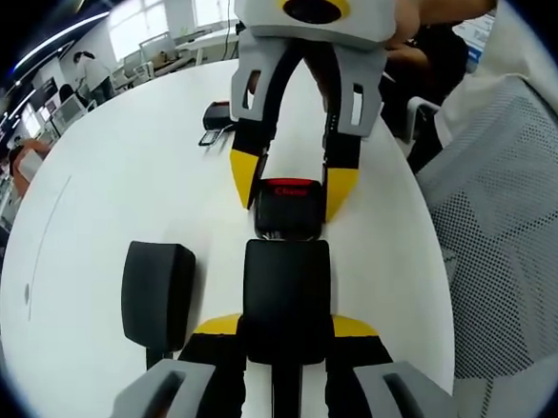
[request] Please compare point 313,370 and point 323,229 and say which is nearer to the camera.
[reply] point 313,370
[request] Work out how far point 369,149 is from the camera's viewpoint. Measure in metres.
[reply] 0.211
[request] Work out how far point 284,249 is from the camera's viewpoint. Measure in metres.
[reply] 0.111
[request] In this picture, how far from the camera is point 246,278, in metres?
[reply] 0.105
[request] Would you say point 173,108 is behind point 274,314, depth-wise, from the camera's view? True or false?
[reply] true
[request] dist point 369,149 to point 246,278, in metres?
[reply] 0.194
